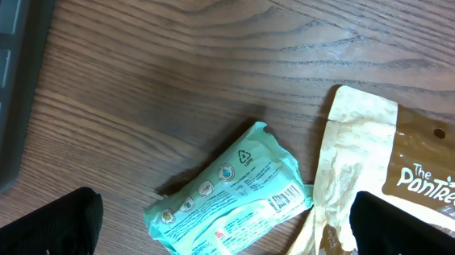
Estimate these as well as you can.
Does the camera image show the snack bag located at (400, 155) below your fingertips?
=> No.
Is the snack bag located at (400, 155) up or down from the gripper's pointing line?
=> You'd move down.
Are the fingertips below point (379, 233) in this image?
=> No.
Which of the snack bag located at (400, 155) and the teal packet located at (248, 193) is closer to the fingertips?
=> The teal packet sits closer.
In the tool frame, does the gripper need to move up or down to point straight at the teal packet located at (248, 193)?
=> It's down in the gripper's frame.
